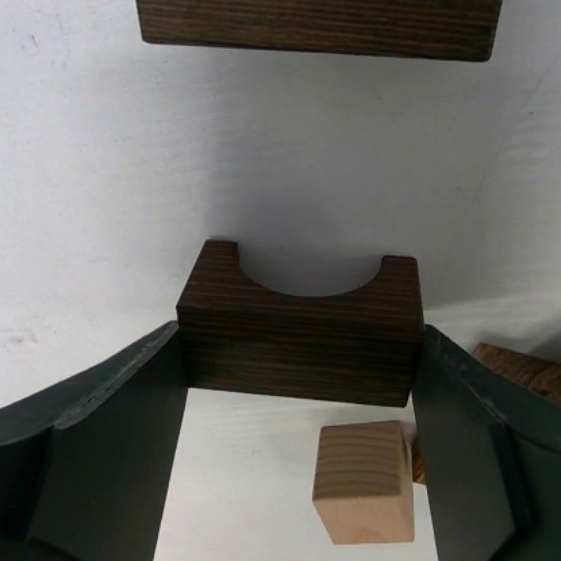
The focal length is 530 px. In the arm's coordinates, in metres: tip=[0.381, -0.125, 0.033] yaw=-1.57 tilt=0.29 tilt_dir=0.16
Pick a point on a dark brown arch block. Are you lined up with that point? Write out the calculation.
Dark brown arch block: pixel (299, 327)
Going straight down, the gripper lands at: (301, 334)
Offset right in the picture ≈ 0.002 m
Offset up in the picture ≈ 0.015 m
Picture right, in the arm's axes = (cos(yaw), sin(yaw)) = (cos(-1.57), sin(-1.57)) = (0.001, -1.000)
Picture up, in the arm's axes = (-sin(yaw), cos(yaw)) = (1.000, 0.001)
Move = offset right × picture right + offset up × picture up = 0.002 × (0.001, -1.000) + 0.015 × (1.000, 0.001) = (0.015, -0.002) m
Target = tip + move = (0.381, -0.125) + (0.015, -0.002) = (0.396, -0.127) m
Length of the move = √(0.015² + (-0.002)²) = 0.015 m
Lined up (within 0.02 m)? 0.015 < 0.02, so yes
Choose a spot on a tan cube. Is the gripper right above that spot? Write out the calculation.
Tan cube: pixel (362, 480)
Going straight down, the gripper lands at: (301, 334)
Offset right in the picture ≈ 0.020 m
Offset up in the picture ≈ -0.056 m
Picture right, in the arm's axes = (cos(yaw), sin(yaw)) = (cos(-1.57), sin(-1.57)) = (0.001, -1.000)
Picture up, in the arm's axes = (-sin(yaw), cos(yaw)) = (1.000, 0.001)
Move = offset right × picture right + offset up × picture up = 0.020 × (0.001, -1.000) + (-0.056) × (1.000, 0.001) = (-0.056, -0.020) m
Target = tip + move = (0.381, -0.125) + (-0.056, -0.020) = (0.325, -0.145) m
Length of the move = √((-0.056)² + (-0.020)²) = 0.059 m
Lined up (within 0.02 m)? 0.059 ≥ 0.02, so no
